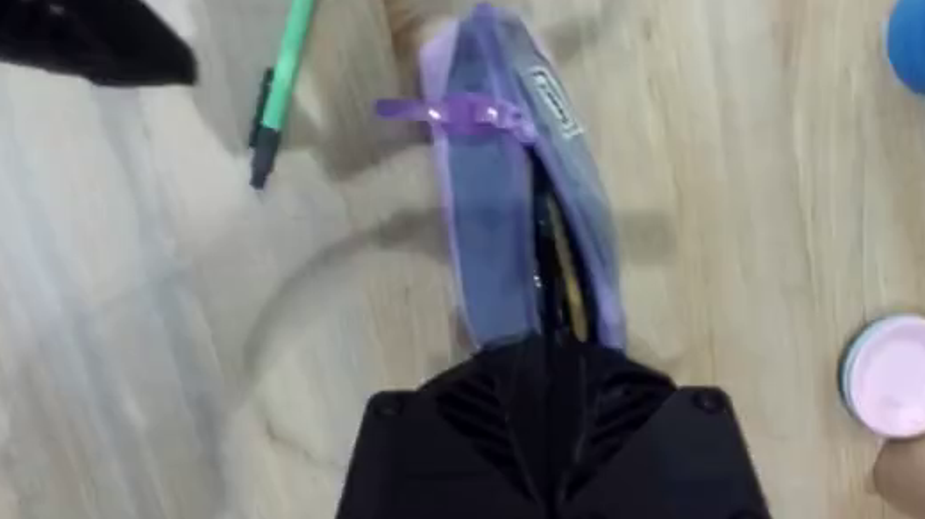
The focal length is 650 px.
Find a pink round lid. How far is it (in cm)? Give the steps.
Position in the image: (902, 367)
Endpoints: (903, 317), (903, 436)
Size in the image = 436 - 317 = 119 px
Real size ≈ 7.9 cm
Depth = focal length · real size / size in the image = 650 · 7.9 / 119 = 43.2 cm
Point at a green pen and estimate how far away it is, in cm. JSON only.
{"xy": [278, 84], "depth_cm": 35.0}
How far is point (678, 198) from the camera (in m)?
0.399
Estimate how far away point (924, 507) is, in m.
0.404
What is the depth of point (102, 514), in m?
0.381
